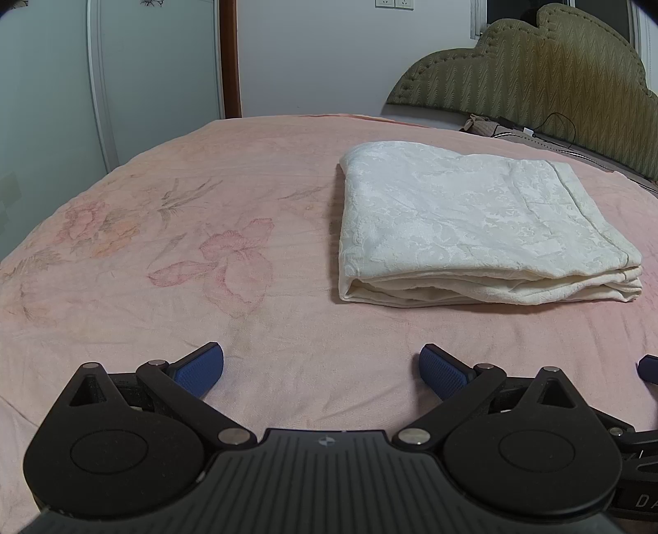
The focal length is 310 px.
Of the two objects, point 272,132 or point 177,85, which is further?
point 177,85

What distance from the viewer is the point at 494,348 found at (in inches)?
6.54

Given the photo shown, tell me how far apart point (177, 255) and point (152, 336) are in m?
0.08

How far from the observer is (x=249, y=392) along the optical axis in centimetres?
14.7

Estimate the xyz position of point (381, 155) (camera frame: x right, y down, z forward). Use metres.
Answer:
(0.058, -0.122, 0.286)

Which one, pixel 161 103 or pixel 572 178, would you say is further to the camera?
pixel 161 103

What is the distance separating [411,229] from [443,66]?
1315 mm

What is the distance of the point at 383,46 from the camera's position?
1.06m

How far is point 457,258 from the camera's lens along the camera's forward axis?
0.17 m

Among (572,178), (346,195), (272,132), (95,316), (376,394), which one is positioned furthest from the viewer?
(272,132)

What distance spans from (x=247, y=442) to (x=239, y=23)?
5.380ft

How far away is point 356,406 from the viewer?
143 millimetres

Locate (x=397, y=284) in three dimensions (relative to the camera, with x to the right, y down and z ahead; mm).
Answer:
(45, 4, 183)

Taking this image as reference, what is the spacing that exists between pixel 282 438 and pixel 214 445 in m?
0.02

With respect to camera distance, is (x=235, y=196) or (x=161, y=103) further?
(x=161, y=103)

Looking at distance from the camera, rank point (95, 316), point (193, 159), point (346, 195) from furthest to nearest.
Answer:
point (193, 159) > point (346, 195) > point (95, 316)

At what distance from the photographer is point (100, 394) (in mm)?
72

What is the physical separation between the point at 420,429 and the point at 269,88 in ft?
5.09

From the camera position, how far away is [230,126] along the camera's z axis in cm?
55.0

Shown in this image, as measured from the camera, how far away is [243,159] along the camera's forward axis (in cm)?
39.4

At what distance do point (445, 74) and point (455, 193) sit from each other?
3.927 ft

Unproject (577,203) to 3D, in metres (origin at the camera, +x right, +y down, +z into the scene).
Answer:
(0.290, -0.085, 0.253)

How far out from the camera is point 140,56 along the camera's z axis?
0.65m
